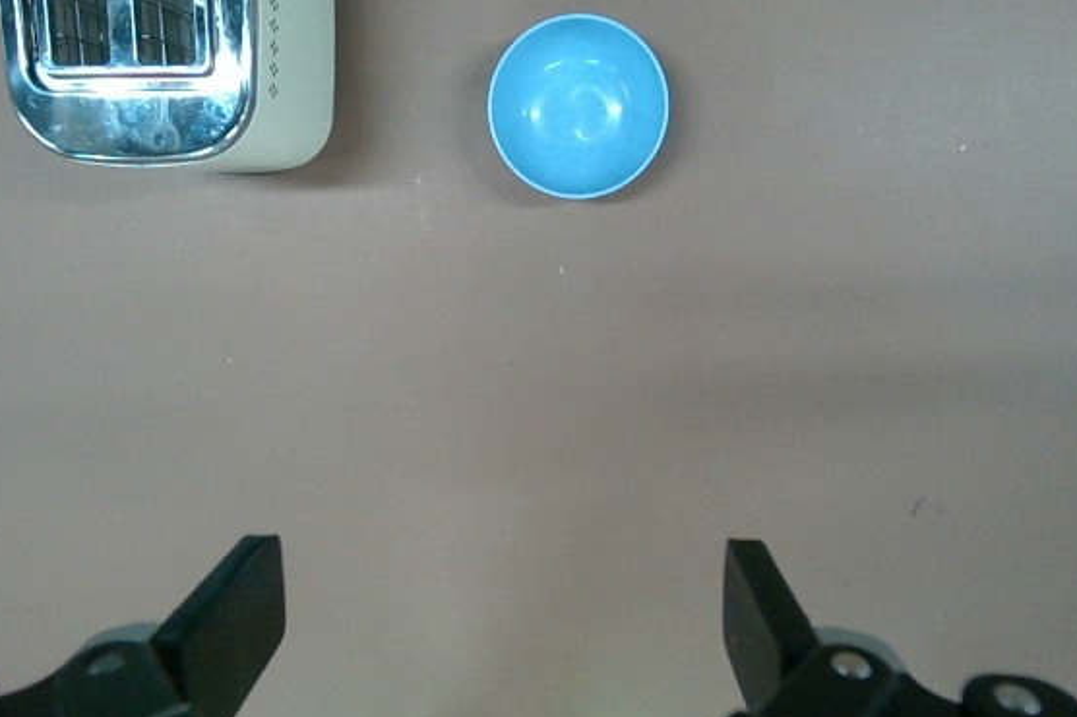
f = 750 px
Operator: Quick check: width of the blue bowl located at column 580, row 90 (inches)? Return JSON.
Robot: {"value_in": 5.3}
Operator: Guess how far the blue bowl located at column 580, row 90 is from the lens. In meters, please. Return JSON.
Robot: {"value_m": 0.595}
